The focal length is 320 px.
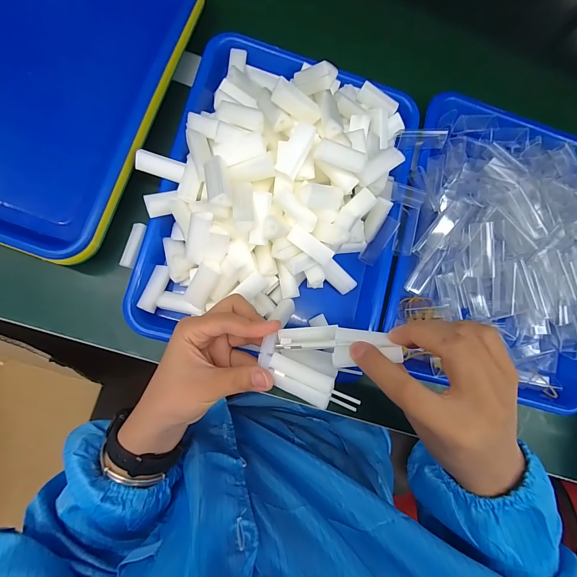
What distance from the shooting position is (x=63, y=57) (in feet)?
1.066

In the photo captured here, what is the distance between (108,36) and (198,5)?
0.099 metres

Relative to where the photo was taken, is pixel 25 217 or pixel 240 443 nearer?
pixel 25 217

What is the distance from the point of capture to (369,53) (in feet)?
2.898

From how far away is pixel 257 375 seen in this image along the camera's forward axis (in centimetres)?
21.9

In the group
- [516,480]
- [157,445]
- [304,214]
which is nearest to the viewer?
[516,480]

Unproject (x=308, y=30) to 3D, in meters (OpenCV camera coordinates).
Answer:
(0.056, -0.703, 0.879)

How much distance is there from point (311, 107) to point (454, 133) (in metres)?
0.198

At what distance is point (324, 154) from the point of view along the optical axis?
0.282m

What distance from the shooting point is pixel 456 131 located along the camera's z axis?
38.2 centimetres

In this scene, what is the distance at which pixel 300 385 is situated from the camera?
0.222m

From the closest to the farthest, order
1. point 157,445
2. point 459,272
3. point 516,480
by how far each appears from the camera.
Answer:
1. point 516,480
2. point 157,445
3. point 459,272

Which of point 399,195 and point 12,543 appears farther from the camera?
point 399,195

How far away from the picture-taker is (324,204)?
1.000ft

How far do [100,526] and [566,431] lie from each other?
0.503m

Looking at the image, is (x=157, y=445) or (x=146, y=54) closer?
(x=157, y=445)

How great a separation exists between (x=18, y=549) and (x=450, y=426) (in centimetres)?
30.0

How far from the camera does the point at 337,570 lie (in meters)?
0.226

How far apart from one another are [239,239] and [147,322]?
12.1cm

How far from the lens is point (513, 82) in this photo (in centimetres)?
70.1

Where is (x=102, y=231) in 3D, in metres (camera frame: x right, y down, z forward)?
(-0.174, -0.053, 0.302)

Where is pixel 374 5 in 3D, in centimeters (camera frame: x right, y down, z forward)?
(21.8, -71.7, 81.8)

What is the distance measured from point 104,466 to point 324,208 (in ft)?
0.958
